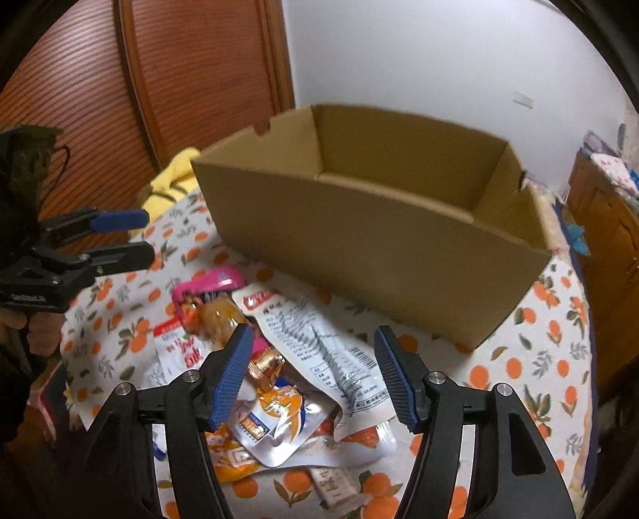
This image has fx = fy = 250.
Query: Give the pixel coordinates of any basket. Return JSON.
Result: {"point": null}
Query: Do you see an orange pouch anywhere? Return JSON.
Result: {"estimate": true}
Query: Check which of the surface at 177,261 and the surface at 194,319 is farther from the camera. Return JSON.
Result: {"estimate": "surface at 177,261"}
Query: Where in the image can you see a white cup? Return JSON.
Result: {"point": null}
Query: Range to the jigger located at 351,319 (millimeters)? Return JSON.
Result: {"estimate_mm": null}
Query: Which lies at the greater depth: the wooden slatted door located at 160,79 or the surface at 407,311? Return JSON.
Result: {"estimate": "wooden slatted door located at 160,79"}
